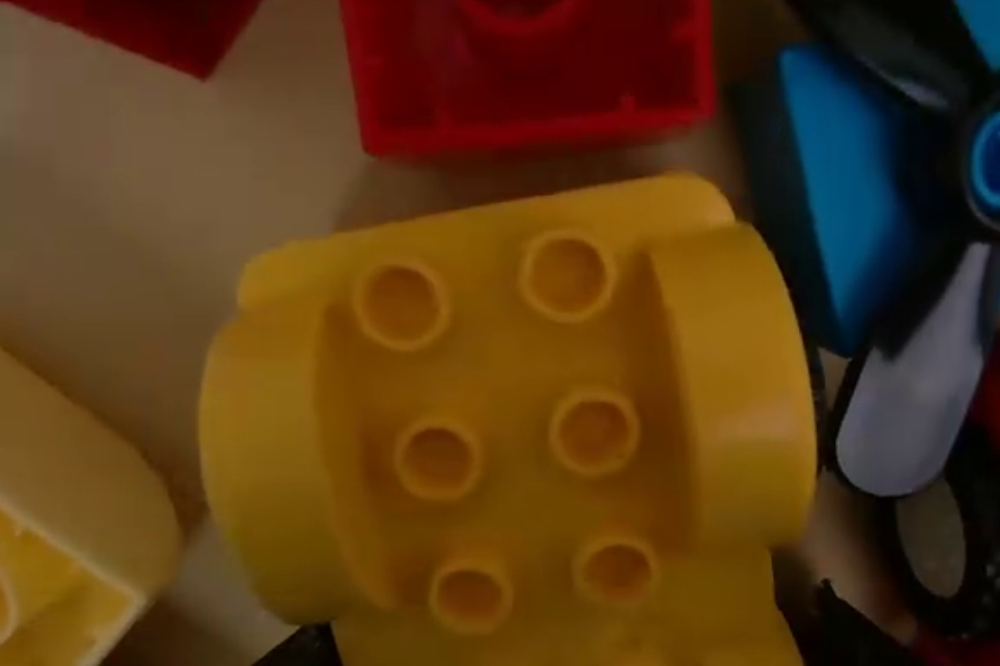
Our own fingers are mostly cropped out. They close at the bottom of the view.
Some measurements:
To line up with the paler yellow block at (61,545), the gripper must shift left.
